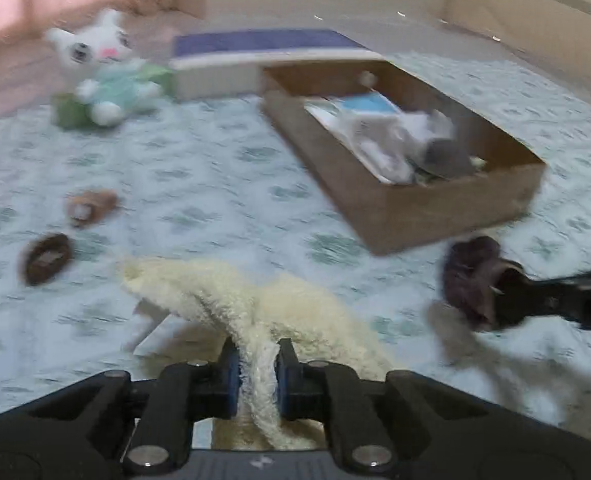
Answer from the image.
Operator: dist the surface at (x=504, y=368) to the surface at (x=371, y=70) in inches? Digits only.
Robot: 19.3
Operator: Kindly provide the distance between the surface at (x=477, y=92) and the surface at (x=86, y=428). (Unit: inches) Digits only.
Robot: 31.3
Operator: distance camera the surface at (x=371, y=70)
(Unit: inches) Digits only.
Robot: 22.1
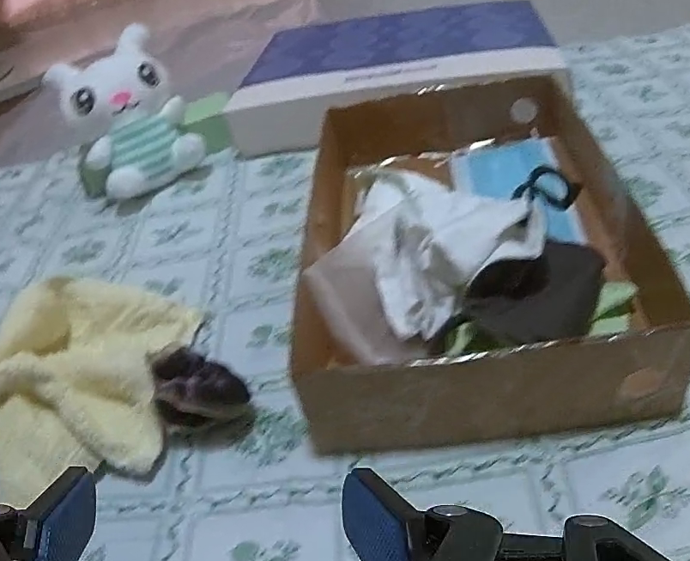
Operator: dist the surface at (x=73, y=161) to the surface at (x=237, y=203) in inches? Digits only.
Robot: 12.5
Operator: Kindly provide the distance between the surface at (x=677, y=150) and the surface at (x=662, y=472). (Unit: inches) Digits only.
Robot: 13.2
Operator: distance camera the surface at (x=641, y=3)
(Unit: inches) Digits only.
Robot: 34.3
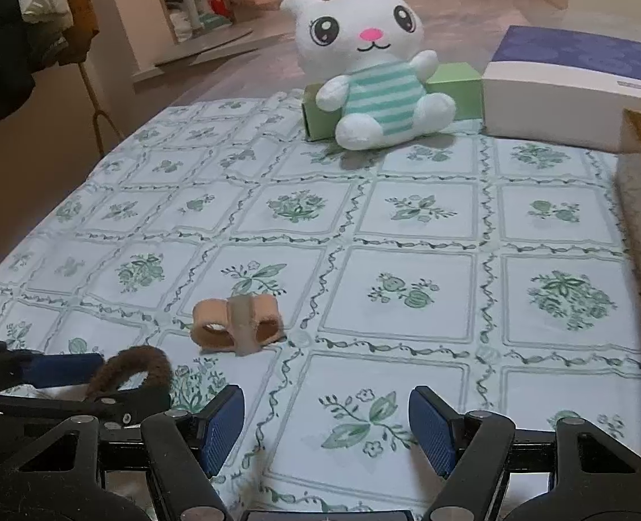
Operator: dist the surface at (x=632, y=461) to the surface at (x=84, y=156) in inches? Digits only.
Robot: 62.4
Operator: Kindly provide the distance between the surface at (x=493, y=33) and the surface at (x=116, y=119). (Unit: inches) Digits only.
Robot: 51.3
Operator: distance camera the surface at (x=236, y=226)
(Unit: inches) Digits only.
Robot: 13.0
